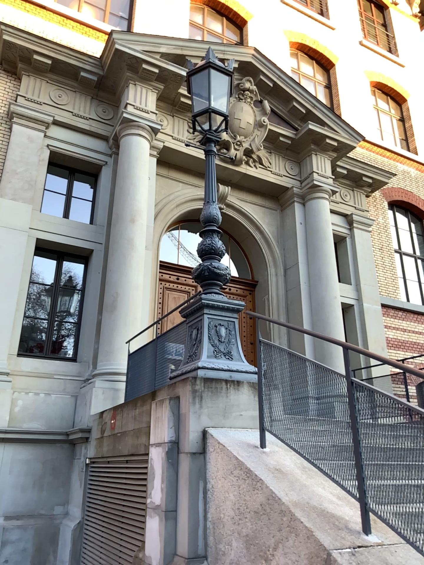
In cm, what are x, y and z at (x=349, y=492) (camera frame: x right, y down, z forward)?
(75, 117, 255)

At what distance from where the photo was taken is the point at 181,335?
4426mm

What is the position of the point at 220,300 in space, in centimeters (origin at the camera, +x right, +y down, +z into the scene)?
(9, 22, 431)

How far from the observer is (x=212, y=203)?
15.5 feet

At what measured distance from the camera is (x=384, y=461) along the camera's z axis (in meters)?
2.31

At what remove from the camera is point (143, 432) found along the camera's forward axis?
4.02m

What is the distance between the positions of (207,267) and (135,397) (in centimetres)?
151

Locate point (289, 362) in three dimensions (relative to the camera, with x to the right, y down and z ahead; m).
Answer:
(0.55, 0.60, 3.28)

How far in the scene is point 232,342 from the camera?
4156 mm

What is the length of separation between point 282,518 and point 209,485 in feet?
2.92

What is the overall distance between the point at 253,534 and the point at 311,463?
538 millimetres

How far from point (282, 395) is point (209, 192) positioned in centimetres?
227

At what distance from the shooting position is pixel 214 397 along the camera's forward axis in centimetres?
370

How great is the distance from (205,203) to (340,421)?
2.68 meters

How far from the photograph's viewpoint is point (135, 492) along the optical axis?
13.4 feet

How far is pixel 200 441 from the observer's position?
3.48m

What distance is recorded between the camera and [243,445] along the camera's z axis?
325 cm
